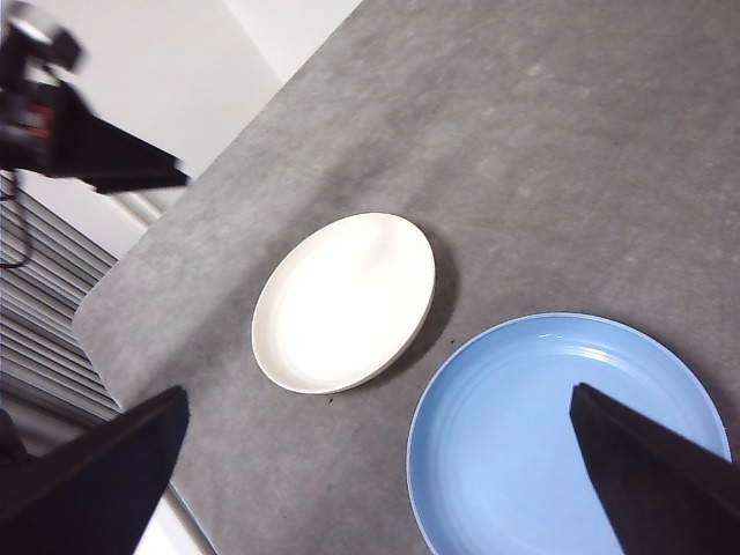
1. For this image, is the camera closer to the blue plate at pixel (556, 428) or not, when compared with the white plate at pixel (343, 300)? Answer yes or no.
Yes.
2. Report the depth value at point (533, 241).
About 46.1cm.
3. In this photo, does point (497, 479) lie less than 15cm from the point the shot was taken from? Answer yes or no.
No.
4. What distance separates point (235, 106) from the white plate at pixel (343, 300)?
About 115.2cm.
